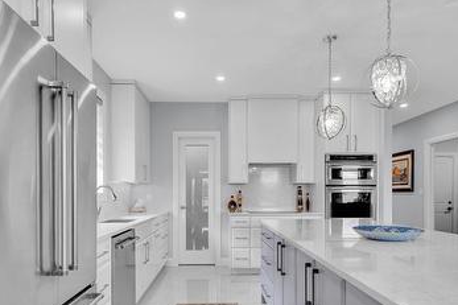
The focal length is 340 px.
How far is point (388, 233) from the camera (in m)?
1.951
